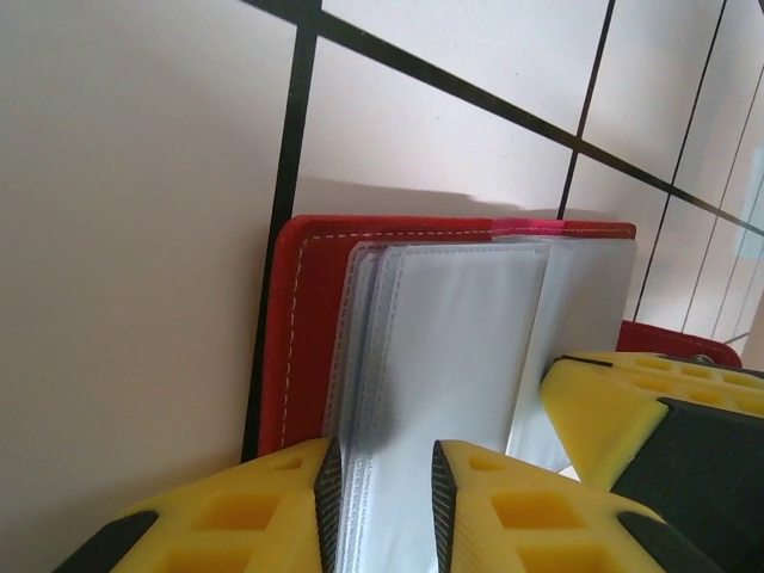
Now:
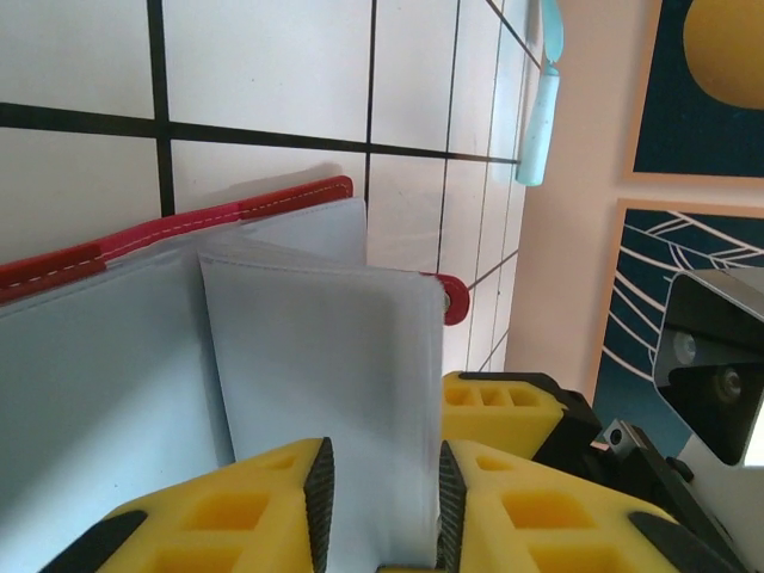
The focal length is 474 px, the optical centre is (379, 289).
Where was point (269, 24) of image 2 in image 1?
[644, 77]
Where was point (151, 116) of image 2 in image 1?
[575, 133]
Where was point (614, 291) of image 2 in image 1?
out of view
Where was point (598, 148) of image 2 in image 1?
out of view
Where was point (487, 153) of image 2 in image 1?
[748, 219]
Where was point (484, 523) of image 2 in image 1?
on the gripper
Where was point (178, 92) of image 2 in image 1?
[590, 119]
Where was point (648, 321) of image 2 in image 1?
out of view
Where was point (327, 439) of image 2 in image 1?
on the gripper
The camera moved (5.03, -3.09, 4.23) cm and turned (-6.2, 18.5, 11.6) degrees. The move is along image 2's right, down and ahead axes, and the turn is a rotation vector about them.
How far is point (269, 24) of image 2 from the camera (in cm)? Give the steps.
Match in image 1: (644, 77)
Lens distortion: small
Corrected for the turn = (644, 77) rotated by (6.2, -18.5, -11.6) degrees = (430, 5)
Shift in x = 430 - 269 = 161 px
Pixels from centre = 430 - 379 = 51 px
Depth = (focal length × move right - pixels from centre × move ahead) / shift = (474 × 5.03 - 51 × 4.23) / 161 = (2384.22 - 215.73) / 161 = 2168.49 / 161 = 13.5 cm
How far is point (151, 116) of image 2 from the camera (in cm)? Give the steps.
Match in image 1: (575, 133)
Lens distortion: small
Corrected for the turn = (575, 133) rotated by (6.2, -18.5, -11.6) degrees = (379, 66)
Shift in x = 379 - 151 = 228 px
Pixels from centre = 379 - 379 = 0 px
Depth = (focal length × move right - pixels from centre × move ahead) / shift = (474 × 5.03 - 0 × 4.23) / 228 = (2384.22 - 0) / 228 = 2384.22 / 228 = 10.5 cm
